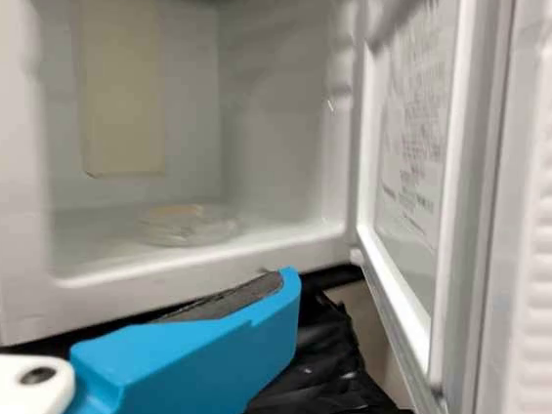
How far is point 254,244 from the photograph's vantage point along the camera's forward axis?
37.9 cm

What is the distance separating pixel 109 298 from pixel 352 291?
0.802 ft

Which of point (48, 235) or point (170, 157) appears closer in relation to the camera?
point (48, 235)

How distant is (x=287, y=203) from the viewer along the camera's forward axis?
0.495 metres

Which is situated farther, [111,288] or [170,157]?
[170,157]

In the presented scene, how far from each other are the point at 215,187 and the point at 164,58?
0.588 feet

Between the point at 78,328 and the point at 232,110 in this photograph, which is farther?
the point at 232,110

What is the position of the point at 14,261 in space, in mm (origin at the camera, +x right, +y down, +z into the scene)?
(-152, 32, 261)

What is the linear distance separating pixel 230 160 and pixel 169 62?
0.143m

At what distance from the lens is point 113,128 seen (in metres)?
0.548

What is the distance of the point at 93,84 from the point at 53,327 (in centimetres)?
34.1

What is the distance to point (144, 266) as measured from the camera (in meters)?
0.320

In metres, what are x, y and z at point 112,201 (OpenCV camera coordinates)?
(-0.204, -0.007, 0.561)

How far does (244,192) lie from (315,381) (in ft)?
0.967

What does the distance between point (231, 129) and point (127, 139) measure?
131mm

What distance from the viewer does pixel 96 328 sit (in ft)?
0.998

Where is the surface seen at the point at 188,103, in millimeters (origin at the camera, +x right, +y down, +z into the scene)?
(-116, -136, 590)

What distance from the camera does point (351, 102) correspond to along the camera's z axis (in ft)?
1.384

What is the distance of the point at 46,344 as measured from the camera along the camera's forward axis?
0.943ft

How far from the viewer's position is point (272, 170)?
523 millimetres

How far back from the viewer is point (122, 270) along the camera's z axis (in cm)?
30.8
